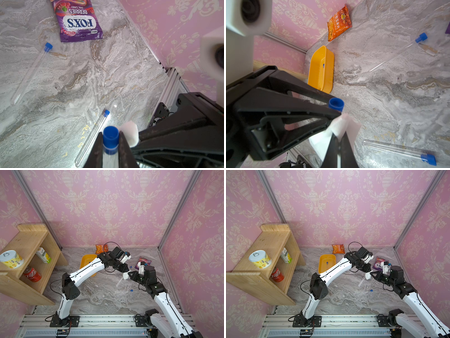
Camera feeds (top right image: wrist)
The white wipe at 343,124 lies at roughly 9 cm from the camera.
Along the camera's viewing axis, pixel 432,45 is 22 cm out.
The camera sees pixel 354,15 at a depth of 44 cm.
